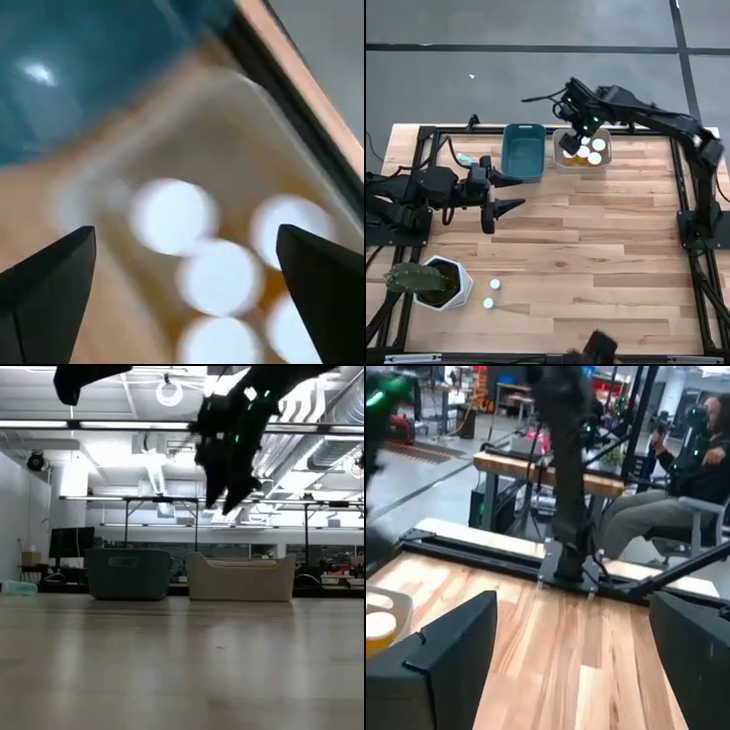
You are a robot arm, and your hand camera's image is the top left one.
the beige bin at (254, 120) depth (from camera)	257 millimetres
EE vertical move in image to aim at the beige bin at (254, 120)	up
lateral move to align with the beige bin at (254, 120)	64 millimetres to the right
